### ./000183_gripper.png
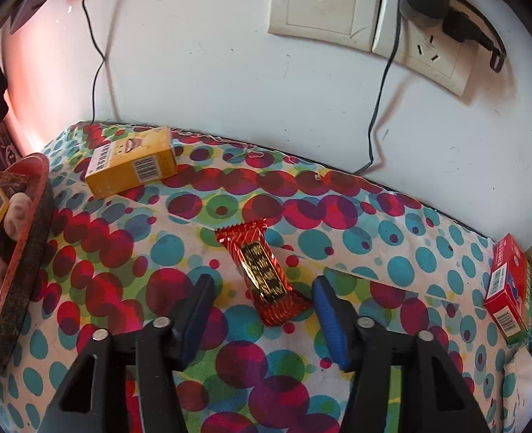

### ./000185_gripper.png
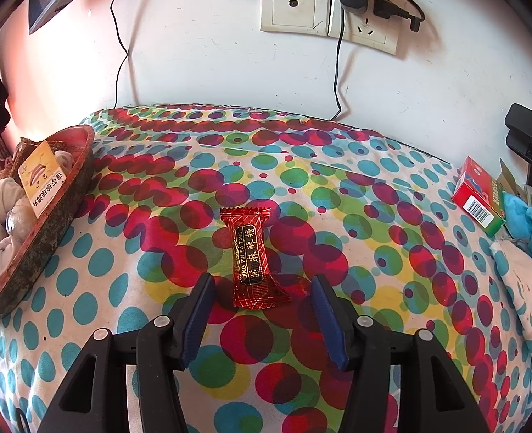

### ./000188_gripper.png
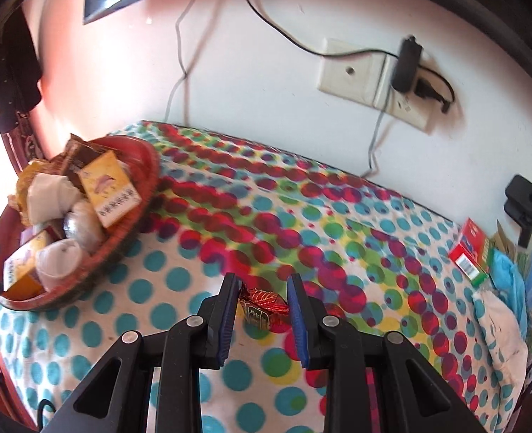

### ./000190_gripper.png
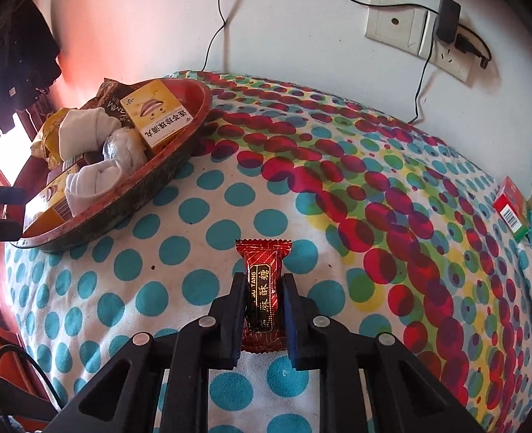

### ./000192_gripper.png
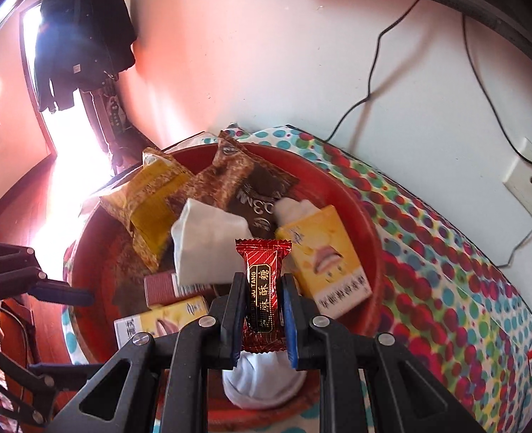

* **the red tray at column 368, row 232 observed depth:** 20.3 cm.
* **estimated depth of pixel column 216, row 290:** 17.1 cm.
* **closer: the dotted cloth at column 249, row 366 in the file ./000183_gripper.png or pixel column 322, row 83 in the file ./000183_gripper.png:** The dotted cloth at column 249, row 366 in the file ./000183_gripper.png.
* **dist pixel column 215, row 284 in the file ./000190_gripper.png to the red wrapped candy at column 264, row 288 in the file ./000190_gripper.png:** 3.7 cm.
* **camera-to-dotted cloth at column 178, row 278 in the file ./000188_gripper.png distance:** 18.3 cm.
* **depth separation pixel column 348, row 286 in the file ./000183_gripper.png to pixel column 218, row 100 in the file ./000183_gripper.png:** 7.7 cm.
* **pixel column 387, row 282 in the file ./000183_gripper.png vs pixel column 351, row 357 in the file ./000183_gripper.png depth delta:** 7.1 cm.
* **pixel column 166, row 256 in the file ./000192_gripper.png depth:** 21.7 cm.
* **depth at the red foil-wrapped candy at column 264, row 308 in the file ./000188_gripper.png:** 11.9 cm.
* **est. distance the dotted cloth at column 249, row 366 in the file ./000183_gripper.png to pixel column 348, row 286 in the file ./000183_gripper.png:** 7.8 cm.
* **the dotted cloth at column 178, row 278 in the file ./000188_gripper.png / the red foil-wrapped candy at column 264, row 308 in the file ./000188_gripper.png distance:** 10.1 cm.
